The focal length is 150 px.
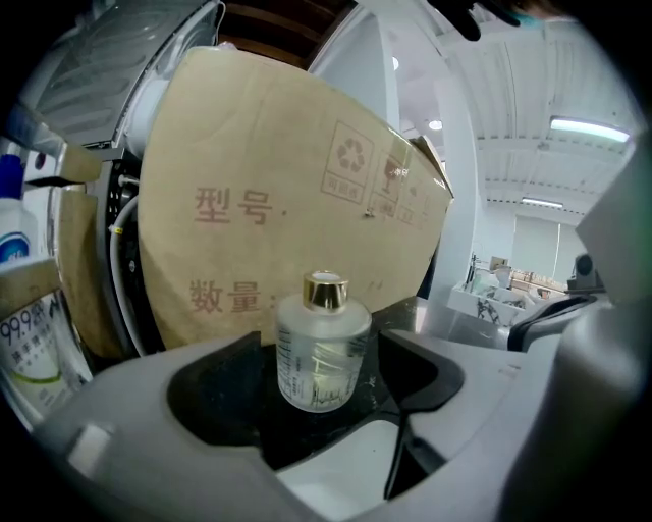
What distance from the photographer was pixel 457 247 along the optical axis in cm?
93.9

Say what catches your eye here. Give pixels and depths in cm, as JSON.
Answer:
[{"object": "bottle", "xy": [324, 343], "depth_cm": 7.4}]

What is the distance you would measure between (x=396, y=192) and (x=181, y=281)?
9.65 inches

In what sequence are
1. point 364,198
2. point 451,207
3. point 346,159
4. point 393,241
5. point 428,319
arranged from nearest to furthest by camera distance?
point 346,159 → point 364,198 → point 393,241 → point 428,319 → point 451,207

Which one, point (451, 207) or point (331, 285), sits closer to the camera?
point (331, 285)

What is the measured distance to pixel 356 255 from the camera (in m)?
0.178

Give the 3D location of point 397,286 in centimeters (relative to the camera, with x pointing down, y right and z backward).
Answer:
(5.1, 13.8, -27.4)

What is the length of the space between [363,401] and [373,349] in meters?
0.063

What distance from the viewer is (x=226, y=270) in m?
0.112

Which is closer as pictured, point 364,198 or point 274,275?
point 274,275

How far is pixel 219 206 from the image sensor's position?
95mm

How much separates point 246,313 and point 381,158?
8.45 inches

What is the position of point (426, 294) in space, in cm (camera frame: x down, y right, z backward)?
(29.6, 87.7, -117.6)

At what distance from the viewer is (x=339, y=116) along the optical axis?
11.0 cm

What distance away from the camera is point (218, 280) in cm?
11.0

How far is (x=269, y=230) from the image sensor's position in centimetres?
11.9

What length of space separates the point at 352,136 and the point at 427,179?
16.9 centimetres

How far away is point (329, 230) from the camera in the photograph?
14.7 centimetres
